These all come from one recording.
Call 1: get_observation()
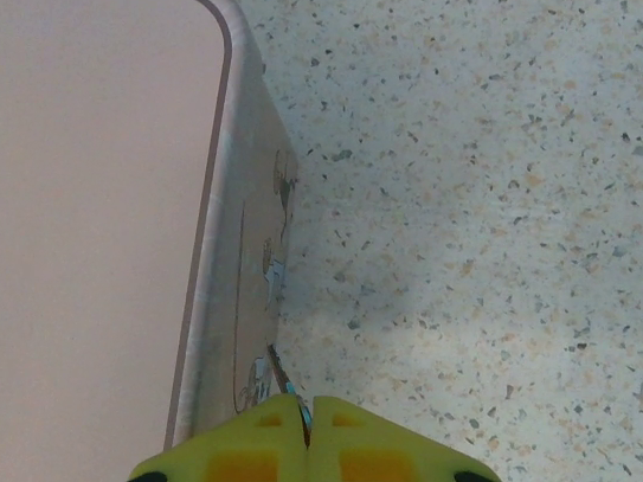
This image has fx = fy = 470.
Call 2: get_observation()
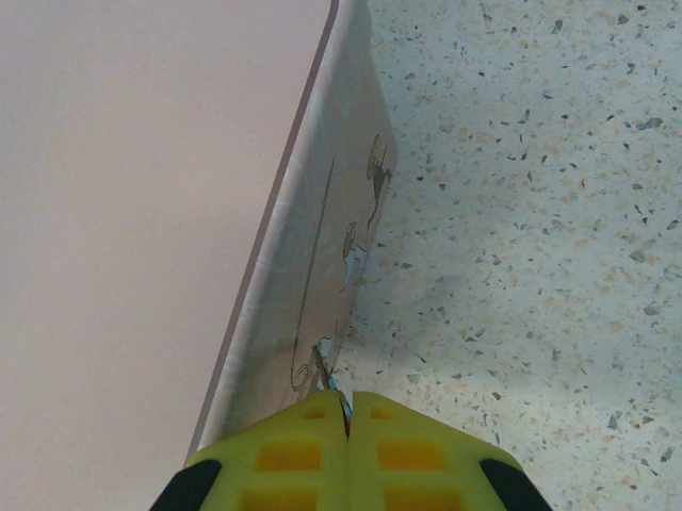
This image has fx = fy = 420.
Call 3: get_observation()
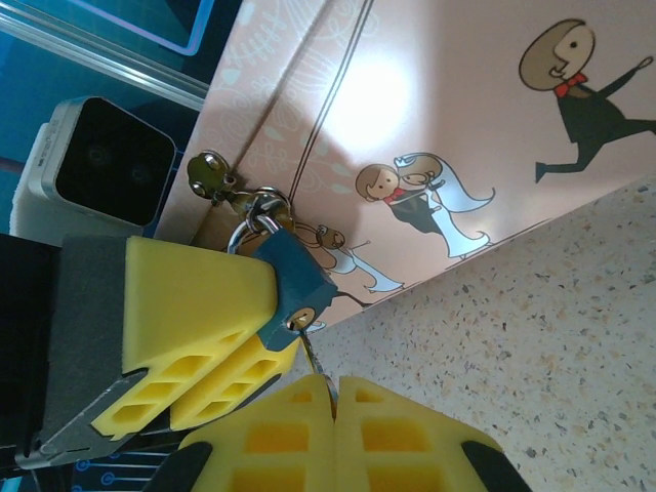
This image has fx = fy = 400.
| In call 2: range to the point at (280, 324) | 0.082 meters |
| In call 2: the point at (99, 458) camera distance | 0.072 meters |
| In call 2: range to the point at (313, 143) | 0.074 meters |
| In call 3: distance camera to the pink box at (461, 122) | 0.086 meters |
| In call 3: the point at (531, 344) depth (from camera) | 0.157 meters |
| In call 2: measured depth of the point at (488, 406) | 0.137 meters |
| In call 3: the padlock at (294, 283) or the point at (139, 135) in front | The padlock at (294, 283) |
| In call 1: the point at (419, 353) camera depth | 0.158 meters |
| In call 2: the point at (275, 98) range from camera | 0.072 meters |
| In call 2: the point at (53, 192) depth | 0.080 meters |
